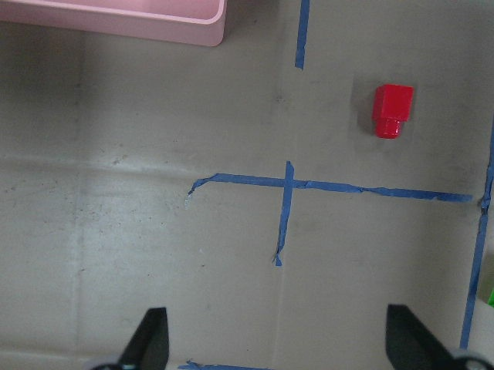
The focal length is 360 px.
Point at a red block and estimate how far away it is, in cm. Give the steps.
Pixel: (394, 98)
Opposite edges: (388, 138), (395, 85)
Size in the image = √((395 - 388)² + (138 - 85)²) = 53 px
Physical size ≈ 5.8 cm
Depth = focal length × physical size / size in the image = 360 × 5.8 / 53 = 39.4 cm
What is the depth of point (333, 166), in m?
0.427
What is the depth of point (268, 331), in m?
0.446
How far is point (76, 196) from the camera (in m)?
0.432
